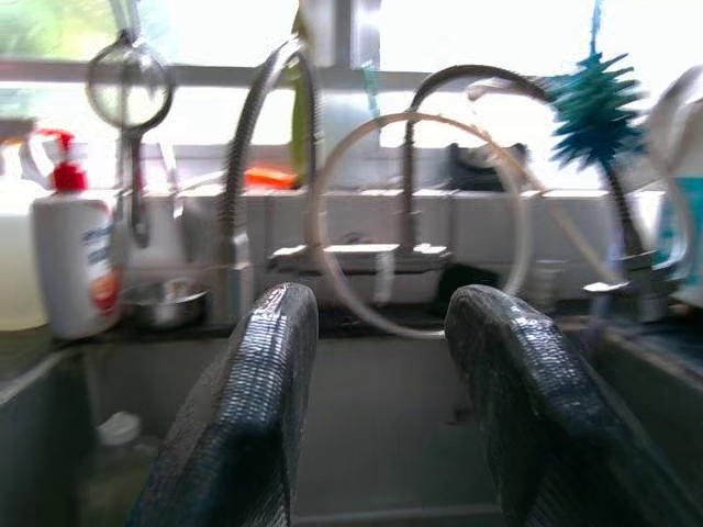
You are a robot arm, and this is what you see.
Work out how far point <322, 41> is from the camera's viewpoint. Measure in mm. Roughly is fine.
468mm
Distance of the small steel bowl at <166, 303> from the lens? Measure in mm. Roughly is fine.
433mm
Need to know if point <459, 219> is further from the camera than point <468, 352>. Answer yes or no.
Yes
distance from camera to point <126, 64>? Measure in mm. Roughly is fine.
436mm
which one is more distant point <370, 325> or point <229, 176>
Point <370, 325>
Please report the distance between the lens and point <542, 355>. Measure in mm. Roughly is fine.
66mm
Estimate the true distance between point <468, 352> and the small steel bowl at <166, 303>. Measure in mm. Roughly is fine.
401mm
